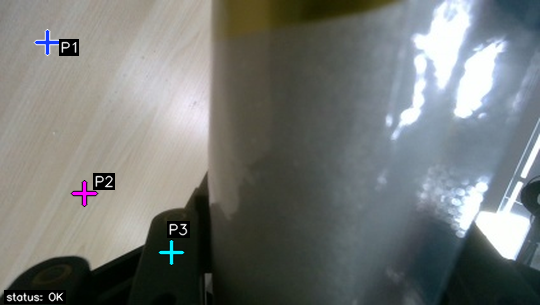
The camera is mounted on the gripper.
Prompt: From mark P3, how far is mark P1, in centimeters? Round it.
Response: A string stretched from mark P3 to mark P1 would measure 16 cm.

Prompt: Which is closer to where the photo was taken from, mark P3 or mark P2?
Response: Between mark P3 and mark P2, the one more in the foreground is mark P3.

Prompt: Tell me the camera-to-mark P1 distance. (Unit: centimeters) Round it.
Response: Mark P1 sits 15 cm from the camera.

